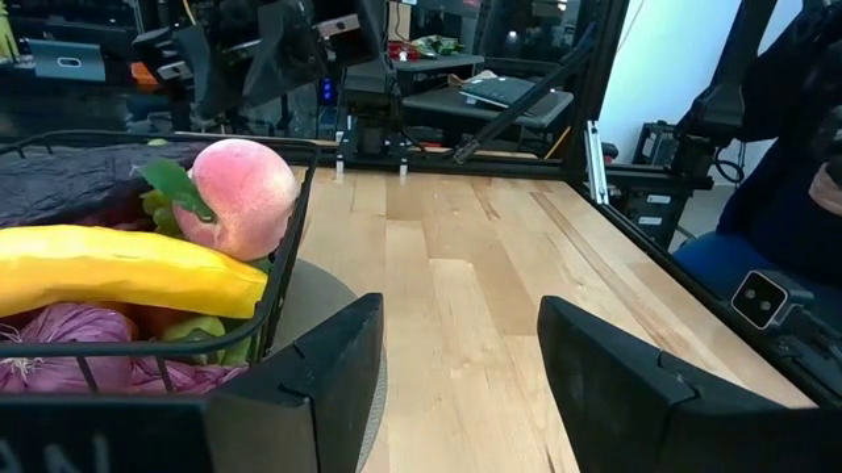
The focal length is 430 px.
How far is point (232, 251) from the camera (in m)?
0.256
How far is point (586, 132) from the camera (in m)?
0.746
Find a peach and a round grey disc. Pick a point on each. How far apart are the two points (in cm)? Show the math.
Peach: pixel (241, 175), depth ≈ 25.7 cm
Round grey disc: pixel (320, 294), depth ≈ 41.9 cm
Gap in the image plane ≈ 9.4 cm
Depth gap = 41.9 − 25.7 = 16.2 cm
Distance = √(gap in the image plane² + depth gap²) = √(9.4² + 16.2²) = 18.7 cm
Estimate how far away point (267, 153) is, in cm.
27.2
